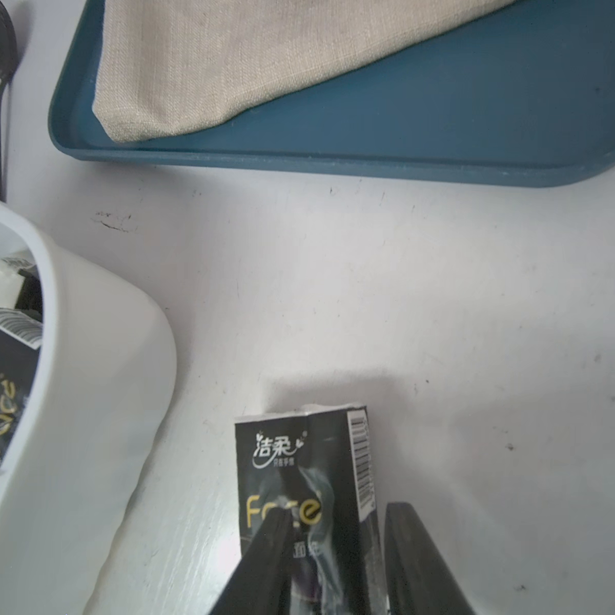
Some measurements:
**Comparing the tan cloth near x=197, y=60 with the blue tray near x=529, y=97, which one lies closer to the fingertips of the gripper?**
The blue tray.

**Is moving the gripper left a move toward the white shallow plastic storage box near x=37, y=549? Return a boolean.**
True

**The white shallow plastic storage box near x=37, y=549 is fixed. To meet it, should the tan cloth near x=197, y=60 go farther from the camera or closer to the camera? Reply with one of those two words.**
Closer.

